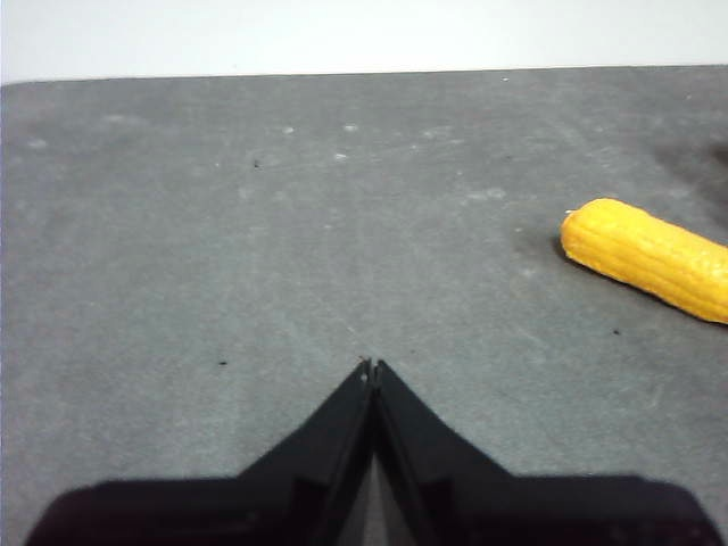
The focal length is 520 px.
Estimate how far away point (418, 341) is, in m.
0.283
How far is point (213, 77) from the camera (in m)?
0.649
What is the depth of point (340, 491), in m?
0.084
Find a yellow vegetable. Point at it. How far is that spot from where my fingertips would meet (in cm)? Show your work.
Where the fingertips would meet: pixel (372, 378), depth: about 13.3 cm
Yellow vegetable: pixel (648, 258), depth: about 30.7 cm
Forward = object depth - fingertip depth = 30.7 - 13.3 = 17.4 cm
Right of the fingertips: about 16.3 cm
Down from the fingertips: about -3.6 cm
Total distance = sqrt(forward^2 + right^2 + down^2) = sqrt(17.4^2 + 16.3^2 + (-3.6)^2) = 24.1 cm
